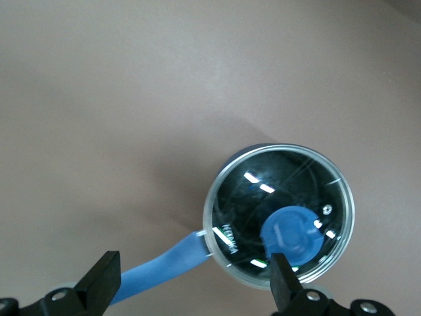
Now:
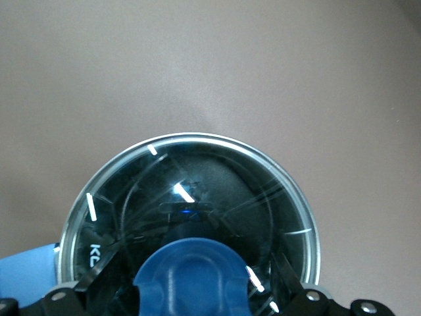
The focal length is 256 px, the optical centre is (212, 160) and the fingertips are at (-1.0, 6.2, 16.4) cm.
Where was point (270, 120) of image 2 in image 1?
[295, 111]
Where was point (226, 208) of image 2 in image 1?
[285, 181]
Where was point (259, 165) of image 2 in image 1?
[299, 153]
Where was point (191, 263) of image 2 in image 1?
[285, 219]
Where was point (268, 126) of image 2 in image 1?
[295, 116]
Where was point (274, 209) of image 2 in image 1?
[314, 170]
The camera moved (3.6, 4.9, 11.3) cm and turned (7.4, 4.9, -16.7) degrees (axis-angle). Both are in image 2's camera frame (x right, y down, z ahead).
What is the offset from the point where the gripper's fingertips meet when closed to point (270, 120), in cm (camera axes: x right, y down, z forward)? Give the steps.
Match in image 1: (295, 111)
Lens distortion: small
With the camera's turn undone = (295, 111) rotated by (-7.4, -4.9, 16.7) degrees = (276, 167)
Shift in y = 167 - 120 = 47 px
Pixels from centre = 167 - 160 = 7 px
Depth = (focal length · move down - pixels from centre · move ahead) / shift = (256 · 4.9 - 7 · 11.3) / 47 = (1254.4 - 79.1) / 47 = 1175.3 / 47 = 25.0 cm
Right of the camera = (x - centre x) · depth / focal length = (270 - 212) · 25.0 / 256 = 5.7 cm
Down from the camera = (y - centre y) · depth / focal length = (120 - 160) · 25.0 / 256 = -3.9 cm
From the fingertips = (right, down, depth) - fingertips = (5.7, -3.9, 25.0) - (-1.0, 6.2, 16.4) = (6.7, -10.1, 8.6) cm
Would the fingertips close on that exact spot? no
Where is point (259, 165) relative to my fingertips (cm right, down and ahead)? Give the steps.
Match in image 1: (299, 153)
Lens distortion: small
With the camera's turn undone = (299, 153) rotated by (-7.4, -4.9, 16.7) degrees = (270, 207)
Shift in y = 207 - 165 = 42 px
Pixels from centre = 207 - 160 = 47 px
Depth = (focal length · move down - pixels from centre · move ahead) / shift = (256 · 4.9 - 47 · 11.3) / 42 = (1254.4 - 531.1) / 42 = 723.3 / 42 = 17.2 cm
Right of the camera = (x - centre x) · depth / focal length = (259 - 212) · 17.2 / 256 = 3.2 cm
Down from the camera = (y - centre y) · depth / focal length = (165 - 160) · 17.2 / 256 = 0.3 cm
From the fingertips = (right, down, depth) - fingertips = (3.2, 0.3, 17.2) - (-1.0, 6.2, 16.4) = (4.2, -5.9, 0.8) cm
Would the fingertips close on that exact spot? no
